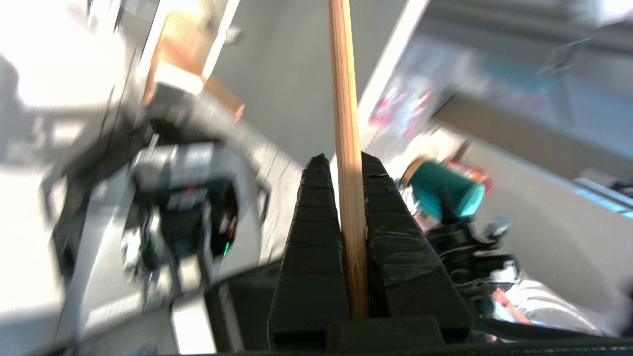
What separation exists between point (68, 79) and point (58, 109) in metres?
0.079

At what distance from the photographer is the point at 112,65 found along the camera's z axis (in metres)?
0.819

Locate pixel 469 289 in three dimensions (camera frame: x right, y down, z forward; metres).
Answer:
(0.281, 0.195, 0.580)

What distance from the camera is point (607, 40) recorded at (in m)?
0.521

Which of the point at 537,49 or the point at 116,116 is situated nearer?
the point at 537,49

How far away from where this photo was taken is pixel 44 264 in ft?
3.028

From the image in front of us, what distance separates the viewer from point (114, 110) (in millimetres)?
876

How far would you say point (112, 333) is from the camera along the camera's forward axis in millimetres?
438

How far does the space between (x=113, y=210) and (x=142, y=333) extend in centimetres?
38.2

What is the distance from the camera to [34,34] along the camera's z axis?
70.4cm

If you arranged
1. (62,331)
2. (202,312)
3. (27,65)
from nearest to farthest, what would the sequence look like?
1. (202,312)
2. (27,65)
3. (62,331)

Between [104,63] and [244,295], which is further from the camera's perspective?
[104,63]

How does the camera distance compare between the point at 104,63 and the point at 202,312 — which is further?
the point at 104,63

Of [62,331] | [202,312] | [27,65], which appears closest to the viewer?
[202,312]

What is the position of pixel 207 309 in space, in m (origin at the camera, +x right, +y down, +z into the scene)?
(-0.170, 0.204, 0.514)

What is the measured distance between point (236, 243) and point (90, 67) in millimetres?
615

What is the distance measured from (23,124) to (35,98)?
7.2cm

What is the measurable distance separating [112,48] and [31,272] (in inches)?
26.36

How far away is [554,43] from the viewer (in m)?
0.583

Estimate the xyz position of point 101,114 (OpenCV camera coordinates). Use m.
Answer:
(-0.571, -0.183, 0.862)

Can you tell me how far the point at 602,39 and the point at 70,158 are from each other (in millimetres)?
1186

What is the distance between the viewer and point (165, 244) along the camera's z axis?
0.896m

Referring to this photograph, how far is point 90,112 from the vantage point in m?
0.843
